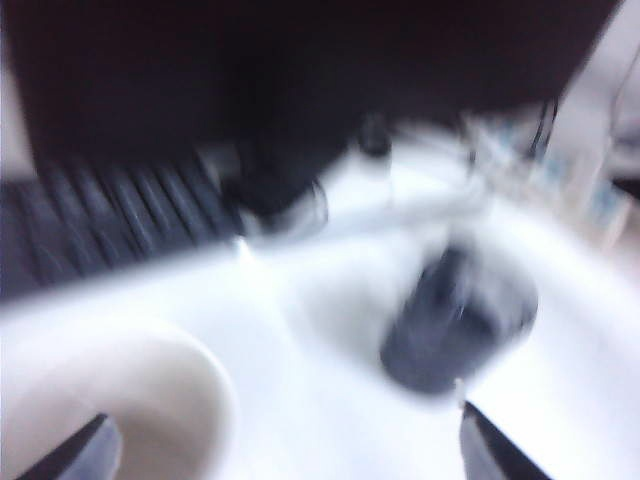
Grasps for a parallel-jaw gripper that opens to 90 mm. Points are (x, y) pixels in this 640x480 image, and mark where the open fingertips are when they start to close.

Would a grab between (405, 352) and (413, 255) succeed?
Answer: No

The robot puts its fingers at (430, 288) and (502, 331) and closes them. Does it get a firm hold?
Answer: No

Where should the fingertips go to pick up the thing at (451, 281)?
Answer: [[401, 277], [532, 343]]

